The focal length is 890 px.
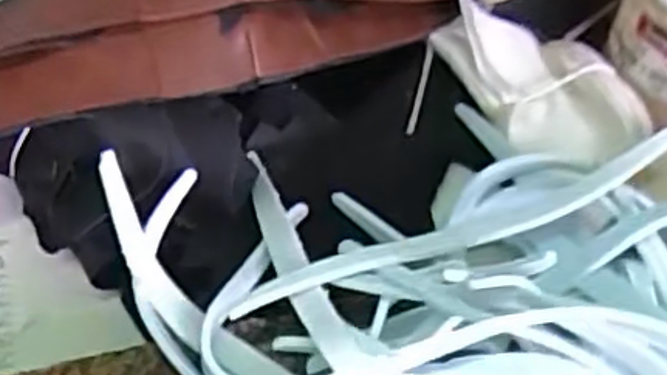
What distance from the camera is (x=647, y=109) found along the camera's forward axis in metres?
0.453

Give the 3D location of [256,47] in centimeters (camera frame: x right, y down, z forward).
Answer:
(-3.5, -6.2, 39.0)

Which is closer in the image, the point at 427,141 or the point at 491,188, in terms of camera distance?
the point at 491,188

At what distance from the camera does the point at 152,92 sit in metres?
0.382

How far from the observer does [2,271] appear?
392 mm

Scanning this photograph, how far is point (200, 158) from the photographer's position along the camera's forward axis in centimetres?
36.8

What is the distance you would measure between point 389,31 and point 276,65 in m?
0.078

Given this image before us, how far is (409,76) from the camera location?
1.579 ft

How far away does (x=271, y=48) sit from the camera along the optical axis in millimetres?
394

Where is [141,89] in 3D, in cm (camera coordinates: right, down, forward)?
(-8.3, -4.2, 37.9)

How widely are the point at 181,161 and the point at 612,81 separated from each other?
0.217 m

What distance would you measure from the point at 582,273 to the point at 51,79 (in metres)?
0.230

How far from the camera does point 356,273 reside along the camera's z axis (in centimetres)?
33.7

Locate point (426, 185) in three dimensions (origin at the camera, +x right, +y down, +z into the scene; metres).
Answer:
(0.044, -0.002, 0.436)

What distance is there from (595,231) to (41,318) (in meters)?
0.233

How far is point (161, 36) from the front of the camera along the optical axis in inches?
15.08

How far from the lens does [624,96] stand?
444 mm

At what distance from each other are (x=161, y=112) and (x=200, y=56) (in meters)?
0.034

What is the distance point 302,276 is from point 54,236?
0.392 feet
